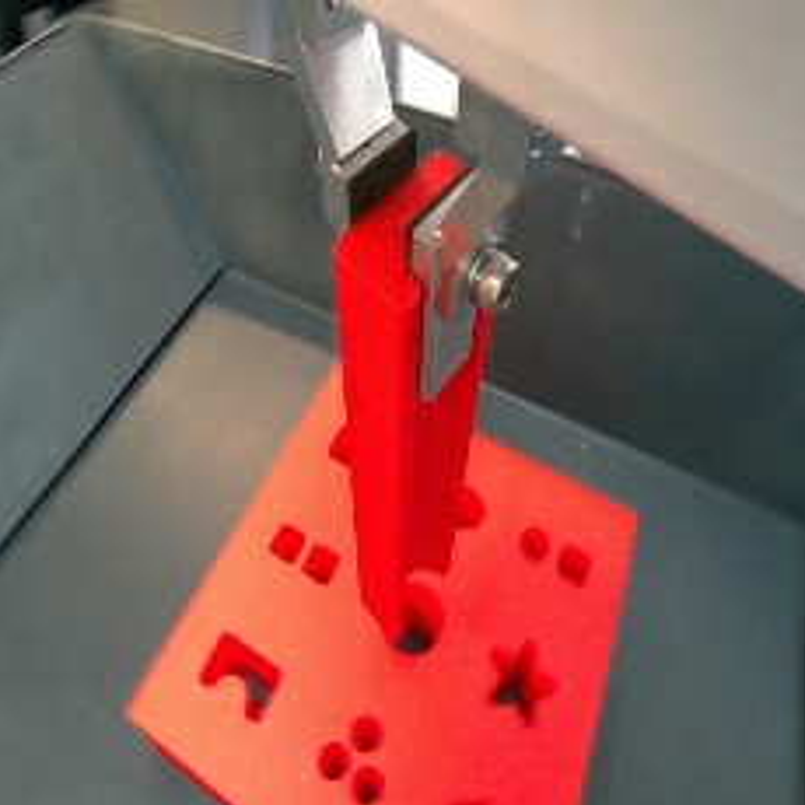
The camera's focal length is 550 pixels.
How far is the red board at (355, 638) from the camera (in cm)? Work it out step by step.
Actual size ~ 22.6 cm
Edge pixels: (215, 568), (584, 752)
Size in pixels = sqrt((584 - 215)**2 + (752 - 568)**2) = 412 px
Distance = focal length * actual size / size in pixels = 550 * 22.6 / 412 = 30.2 cm
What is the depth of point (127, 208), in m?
0.496
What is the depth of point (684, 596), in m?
0.381
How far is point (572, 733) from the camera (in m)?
0.291
